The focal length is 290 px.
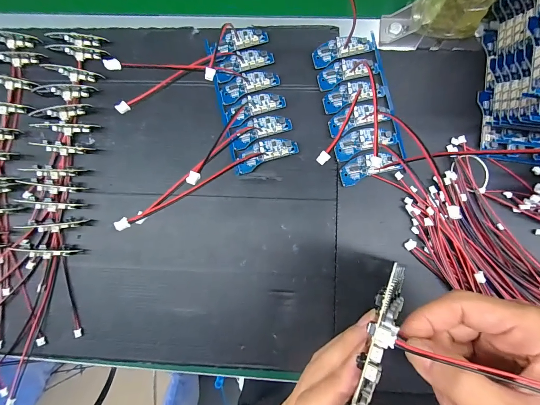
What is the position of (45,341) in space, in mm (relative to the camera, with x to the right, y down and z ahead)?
(-225, 138, 313)

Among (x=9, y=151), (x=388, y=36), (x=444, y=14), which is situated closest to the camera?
(x=444, y=14)

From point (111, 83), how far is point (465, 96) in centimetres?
40.8

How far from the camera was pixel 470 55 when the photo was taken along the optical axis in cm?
29.2

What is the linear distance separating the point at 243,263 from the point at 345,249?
0.345 ft

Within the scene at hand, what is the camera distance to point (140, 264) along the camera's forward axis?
312 millimetres

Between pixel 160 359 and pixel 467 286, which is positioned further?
pixel 160 359

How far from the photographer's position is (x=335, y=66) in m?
0.296

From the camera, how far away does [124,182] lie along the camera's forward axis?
32.5 cm

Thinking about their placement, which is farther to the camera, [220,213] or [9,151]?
[9,151]

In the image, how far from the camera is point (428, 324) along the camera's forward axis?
0.162 meters

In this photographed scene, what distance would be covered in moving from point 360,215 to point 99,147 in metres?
0.294

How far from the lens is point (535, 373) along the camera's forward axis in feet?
0.433

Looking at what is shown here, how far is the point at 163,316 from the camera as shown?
0.303 meters

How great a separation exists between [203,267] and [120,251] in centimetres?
9.0

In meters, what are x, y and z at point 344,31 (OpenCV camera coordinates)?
(0.085, -0.193, 0.308)

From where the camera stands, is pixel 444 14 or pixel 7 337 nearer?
pixel 444 14

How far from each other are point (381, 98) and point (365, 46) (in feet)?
0.192

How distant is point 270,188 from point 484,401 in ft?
0.736

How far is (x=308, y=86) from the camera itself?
302 millimetres

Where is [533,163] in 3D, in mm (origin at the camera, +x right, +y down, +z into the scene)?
(266, -40, 270)

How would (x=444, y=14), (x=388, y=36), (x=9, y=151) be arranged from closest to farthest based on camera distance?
1. (x=444, y=14)
2. (x=388, y=36)
3. (x=9, y=151)

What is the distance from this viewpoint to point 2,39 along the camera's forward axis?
0.337 m
